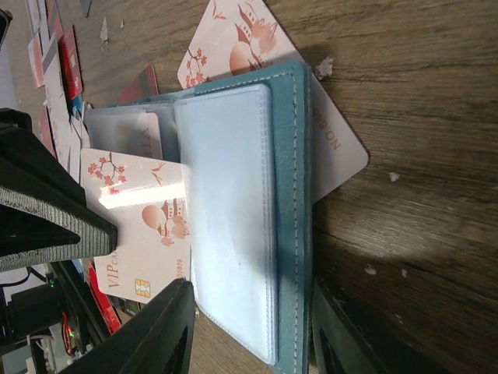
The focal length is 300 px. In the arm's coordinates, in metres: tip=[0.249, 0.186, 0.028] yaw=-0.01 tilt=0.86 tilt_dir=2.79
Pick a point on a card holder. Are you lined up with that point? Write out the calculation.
Card holder: pixel (223, 126)
Going straight down, the gripper lands at: (267, 289)
Gap right in the image ≈ -0.020 m
Gap up in the image ≈ 0.053 m
Image right, in the arm's axes = (cos(yaw), sin(yaw)) = (cos(-0.01), sin(-0.01)) = (1.000, -0.010)
Image up, in the arm's axes = (-sin(yaw), cos(yaw)) = (0.010, 1.000)
Move = gap right * image right + gap up * image up = -0.020 * (1.000, -0.010) + 0.053 * (0.010, 1.000) = (-0.019, 0.053) m
New position = tip + move = (0.249, 0.186) + (-0.019, 0.053) = (0.230, 0.239) m
Distance to move = sqrt((-0.019)^2 + 0.053^2) = 0.056 m
Lined up (within 0.02 m)? 0.056 >= 0.02, so no
